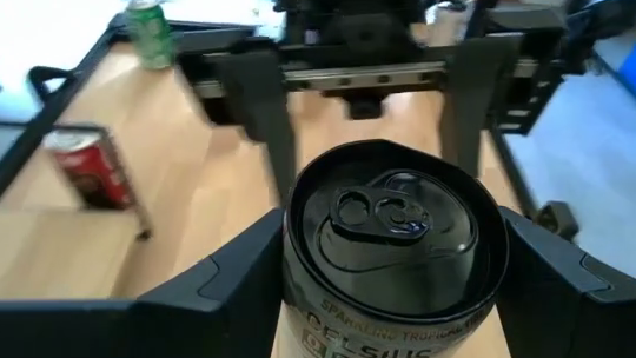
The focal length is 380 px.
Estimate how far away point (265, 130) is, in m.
0.170
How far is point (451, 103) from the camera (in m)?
0.168
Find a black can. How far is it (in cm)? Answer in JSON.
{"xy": [396, 232], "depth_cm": 8.4}
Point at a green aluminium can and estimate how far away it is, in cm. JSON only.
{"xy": [147, 22], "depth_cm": 64.0}
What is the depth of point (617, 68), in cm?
261.4
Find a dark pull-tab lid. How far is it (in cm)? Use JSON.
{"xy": [377, 214], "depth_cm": 8.8}
